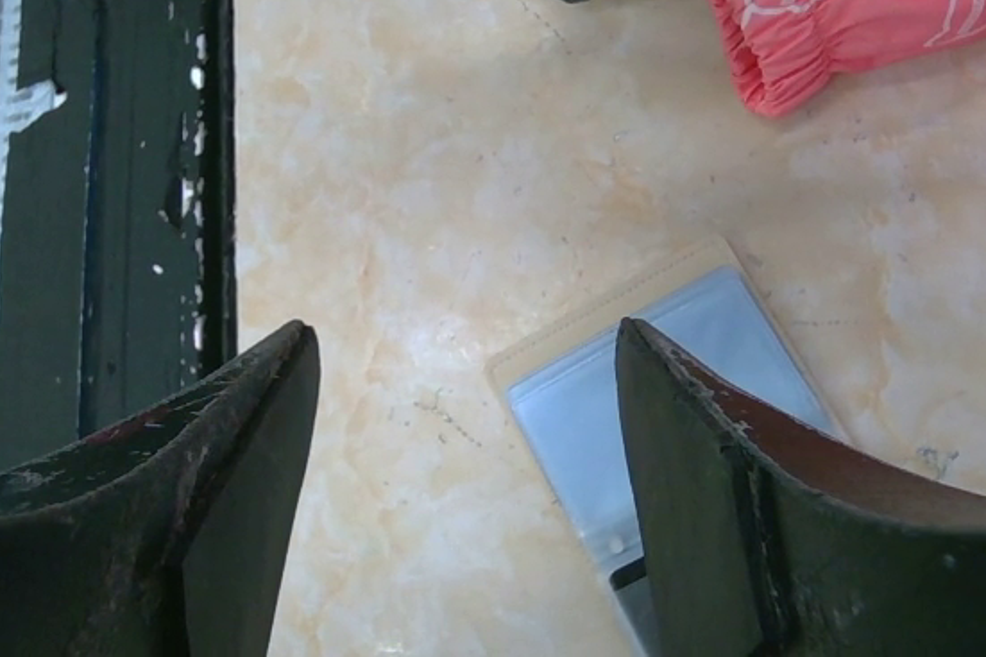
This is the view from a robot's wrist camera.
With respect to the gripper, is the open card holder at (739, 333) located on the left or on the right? right
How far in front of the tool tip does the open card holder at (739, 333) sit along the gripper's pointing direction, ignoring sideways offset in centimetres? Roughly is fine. 7 centimeters
